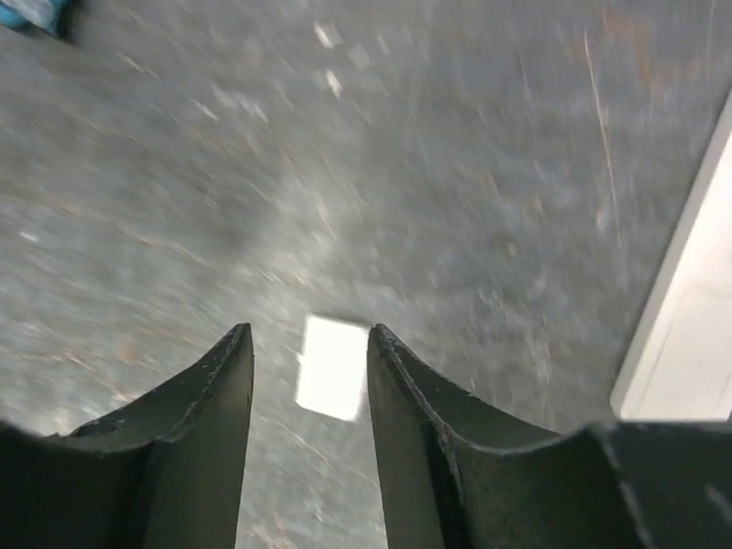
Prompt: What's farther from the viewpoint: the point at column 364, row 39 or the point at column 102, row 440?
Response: The point at column 364, row 39 lies farther out.

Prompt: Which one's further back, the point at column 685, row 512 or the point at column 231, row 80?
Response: My answer is the point at column 231, row 80.

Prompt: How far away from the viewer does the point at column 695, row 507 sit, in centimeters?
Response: 3.3 centimeters or so.

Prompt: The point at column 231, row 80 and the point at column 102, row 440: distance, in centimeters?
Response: approx 24.8 centimeters

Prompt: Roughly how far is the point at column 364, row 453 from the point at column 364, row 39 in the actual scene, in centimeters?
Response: Looks like 21.1 centimeters.

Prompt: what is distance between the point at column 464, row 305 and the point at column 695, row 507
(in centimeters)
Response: About 21.4 centimeters, straight-line.

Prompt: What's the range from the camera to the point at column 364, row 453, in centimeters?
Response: The camera is 25.9 centimeters from the point at column 364, row 453.

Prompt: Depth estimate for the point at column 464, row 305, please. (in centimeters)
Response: The camera is 24.6 centimeters from the point at column 464, row 305.

